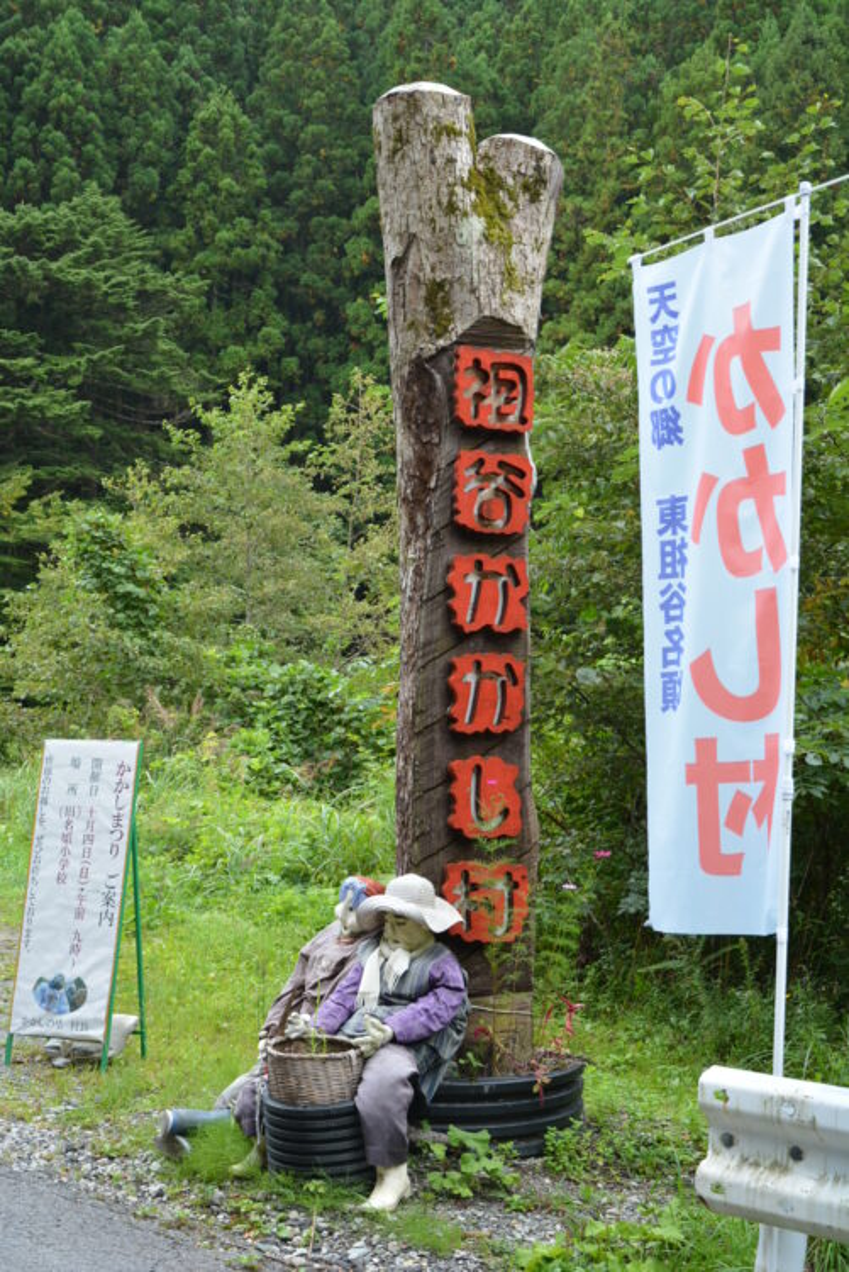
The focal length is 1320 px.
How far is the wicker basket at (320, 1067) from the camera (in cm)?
420.7
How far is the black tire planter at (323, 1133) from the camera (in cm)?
419.9
